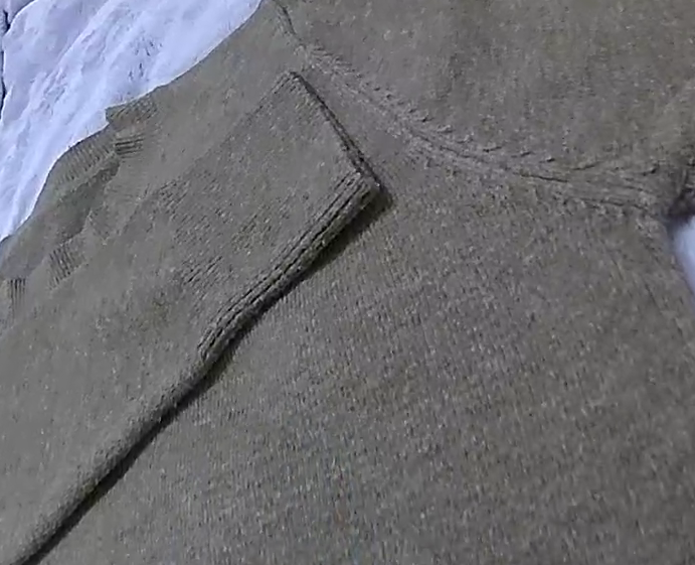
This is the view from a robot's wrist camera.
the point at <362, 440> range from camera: 0.140 m
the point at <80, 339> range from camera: 0.235 m
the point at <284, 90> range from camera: 0.219 m
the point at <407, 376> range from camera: 0.141 m
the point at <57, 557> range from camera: 0.193 m
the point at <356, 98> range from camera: 0.197 m
